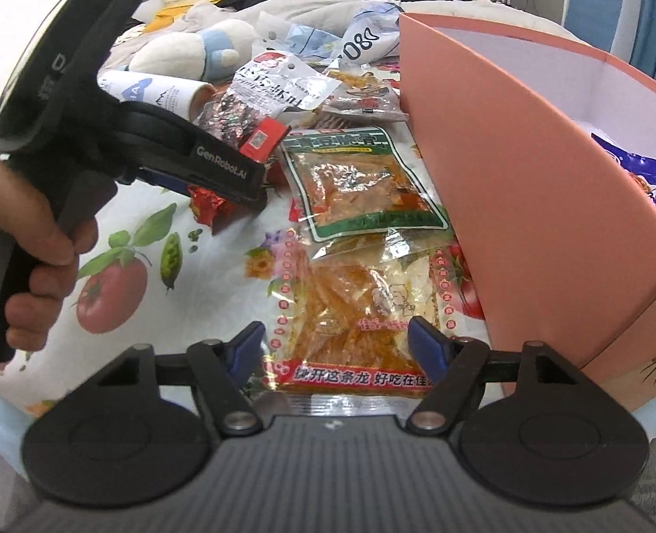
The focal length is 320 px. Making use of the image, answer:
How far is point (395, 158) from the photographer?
0.254m

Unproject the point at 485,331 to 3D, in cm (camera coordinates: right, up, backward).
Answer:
(8.5, -3.6, -15.7)

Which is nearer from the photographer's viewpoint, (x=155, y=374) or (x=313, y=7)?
(x=155, y=374)

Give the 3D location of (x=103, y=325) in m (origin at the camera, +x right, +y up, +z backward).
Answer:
(-0.153, -0.042, -0.178)

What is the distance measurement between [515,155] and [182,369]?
139 millimetres

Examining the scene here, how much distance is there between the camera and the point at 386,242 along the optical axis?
0.638ft

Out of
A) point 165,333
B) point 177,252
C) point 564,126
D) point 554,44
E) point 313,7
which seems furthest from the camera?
point 313,7

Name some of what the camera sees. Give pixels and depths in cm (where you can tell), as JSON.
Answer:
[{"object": "blue bag", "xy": [642, 165]}, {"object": "flowered cloth", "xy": [157, 287], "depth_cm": 19.7}, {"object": "green-edged snack packet", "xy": [356, 187], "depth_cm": 21.6}, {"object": "pink box", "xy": [525, 191], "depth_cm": 10.4}]

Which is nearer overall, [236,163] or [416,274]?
[236,163]

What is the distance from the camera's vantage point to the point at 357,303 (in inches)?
6.57

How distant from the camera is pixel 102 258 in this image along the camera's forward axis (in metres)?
0.220

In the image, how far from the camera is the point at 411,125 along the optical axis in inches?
11.37

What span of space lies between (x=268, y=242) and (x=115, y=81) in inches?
14.01

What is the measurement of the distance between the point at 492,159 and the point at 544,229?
0.051 metres

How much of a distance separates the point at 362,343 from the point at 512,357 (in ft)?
0.263

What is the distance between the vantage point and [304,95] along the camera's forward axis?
0.290m

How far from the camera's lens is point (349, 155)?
243 mm

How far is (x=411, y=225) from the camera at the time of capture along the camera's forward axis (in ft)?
0.662
